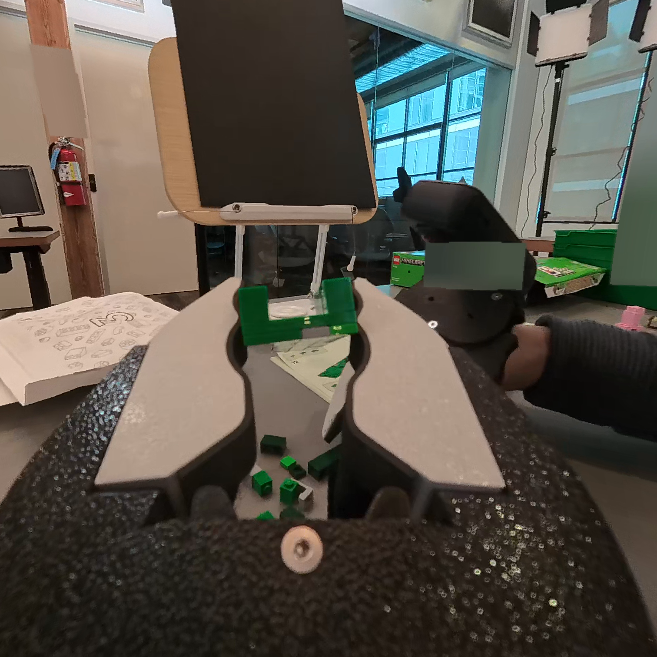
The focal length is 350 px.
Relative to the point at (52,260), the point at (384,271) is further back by 3 feet.
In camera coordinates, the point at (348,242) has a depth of 13 feet.
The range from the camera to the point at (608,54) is 12 feet.
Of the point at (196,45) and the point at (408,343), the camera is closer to the point at (408,343).
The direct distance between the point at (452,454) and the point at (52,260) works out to 13 feet.
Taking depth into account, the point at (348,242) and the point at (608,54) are 10 feet apart.
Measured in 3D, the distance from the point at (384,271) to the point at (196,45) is 12 feet.
